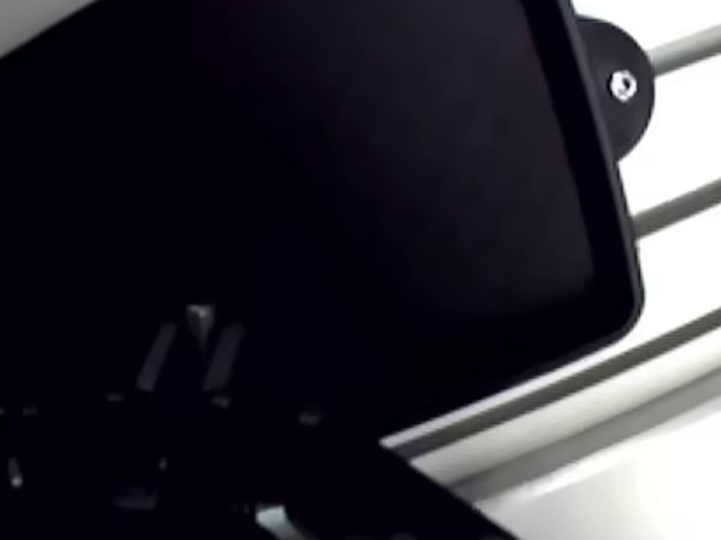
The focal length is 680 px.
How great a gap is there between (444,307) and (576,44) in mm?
86

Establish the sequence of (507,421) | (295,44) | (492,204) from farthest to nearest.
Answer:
(507,421)
(492,204)
(295,44)

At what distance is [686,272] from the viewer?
214mm

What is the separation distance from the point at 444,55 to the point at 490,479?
15.5 cm

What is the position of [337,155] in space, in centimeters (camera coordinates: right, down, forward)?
(-0.6, -3.1, 18.0)

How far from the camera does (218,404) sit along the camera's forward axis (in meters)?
0.131

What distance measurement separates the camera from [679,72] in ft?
0.606

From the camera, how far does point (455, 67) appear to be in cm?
17.3

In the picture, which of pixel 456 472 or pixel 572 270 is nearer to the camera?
pixel 572 270

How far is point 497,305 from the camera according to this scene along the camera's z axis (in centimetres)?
20.3

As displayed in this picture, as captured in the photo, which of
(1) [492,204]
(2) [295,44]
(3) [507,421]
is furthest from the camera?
(3) [507,421]

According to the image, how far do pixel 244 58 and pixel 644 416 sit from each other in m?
0.191

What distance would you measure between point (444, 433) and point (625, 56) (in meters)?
0.141

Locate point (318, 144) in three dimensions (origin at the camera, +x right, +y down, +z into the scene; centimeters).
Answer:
(-1.1, -3.4, 17.8)

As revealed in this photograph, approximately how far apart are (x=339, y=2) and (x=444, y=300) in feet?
0.300

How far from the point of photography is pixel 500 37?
6.73 inches

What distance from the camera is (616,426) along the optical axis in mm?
238

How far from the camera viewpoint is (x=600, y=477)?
0.787 feet

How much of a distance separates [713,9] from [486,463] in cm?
17.7

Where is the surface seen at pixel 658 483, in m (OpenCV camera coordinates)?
(0.122, 0.085, 0.244)

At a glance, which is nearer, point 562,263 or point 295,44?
point 295,44

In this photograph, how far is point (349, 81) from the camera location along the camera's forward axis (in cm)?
17.2

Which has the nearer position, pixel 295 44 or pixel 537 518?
pixel 295 44
